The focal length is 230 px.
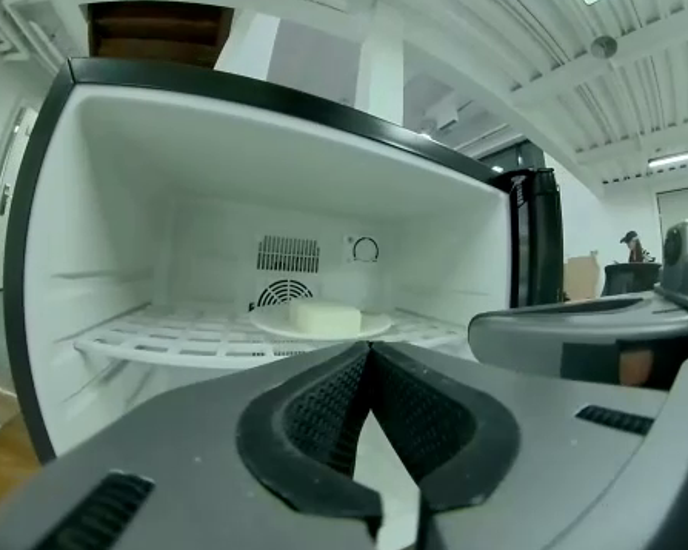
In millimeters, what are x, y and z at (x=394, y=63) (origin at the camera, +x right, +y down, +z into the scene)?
(366, -1643, 1335)

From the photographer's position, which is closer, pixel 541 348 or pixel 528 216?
pixel 541 348

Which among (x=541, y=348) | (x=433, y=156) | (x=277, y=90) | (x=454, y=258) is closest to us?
(x=541, y=348)

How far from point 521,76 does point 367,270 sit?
3.54 meters

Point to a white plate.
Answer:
(279, 324)

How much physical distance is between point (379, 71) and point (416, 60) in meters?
0.86

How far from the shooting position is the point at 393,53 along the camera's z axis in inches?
52.49

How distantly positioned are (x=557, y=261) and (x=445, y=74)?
2.77 meters

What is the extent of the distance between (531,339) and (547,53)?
346.1 centimetres

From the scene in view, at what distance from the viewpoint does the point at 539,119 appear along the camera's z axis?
7.314ft

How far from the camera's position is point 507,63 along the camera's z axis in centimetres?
163.8

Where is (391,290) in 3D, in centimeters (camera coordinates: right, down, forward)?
(7.9, 2.7, 38.5)

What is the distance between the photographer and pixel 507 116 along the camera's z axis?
217.6 centimetres

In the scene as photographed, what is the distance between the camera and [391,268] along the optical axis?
384 millimetres

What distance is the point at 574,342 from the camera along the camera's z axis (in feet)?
0.21

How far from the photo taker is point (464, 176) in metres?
0.18

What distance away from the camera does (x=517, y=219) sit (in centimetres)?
20.1
